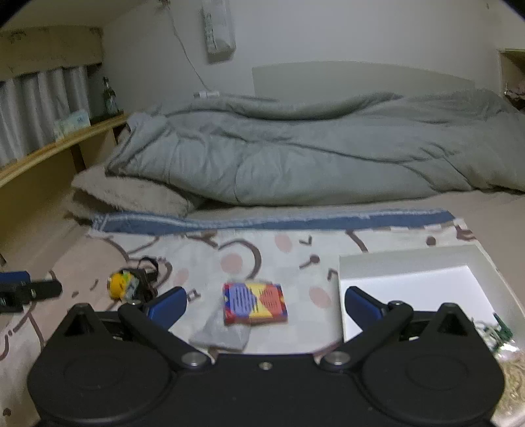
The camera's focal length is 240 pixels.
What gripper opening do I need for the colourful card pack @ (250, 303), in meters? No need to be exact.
To fit around the colourful card pack @ (250, 303), the fingers should spread 0.09 meters.

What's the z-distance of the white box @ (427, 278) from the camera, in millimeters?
The distance from the camera to the white box @ (427, 278) is 344 millimeters.

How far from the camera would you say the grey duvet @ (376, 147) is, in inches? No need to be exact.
From where the picture was taken, the grey duvet @ (376, 147) is about 24 inches away.

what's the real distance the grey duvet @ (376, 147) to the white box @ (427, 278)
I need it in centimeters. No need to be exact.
The estimated distance from the white box @ (427, 278) to the grey duvet @ (376, 147) is 40 centimeters.

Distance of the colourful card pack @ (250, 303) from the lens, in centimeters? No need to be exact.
From the lens, the colourful card pack @ (250, 303) is about 34 centimeters away.

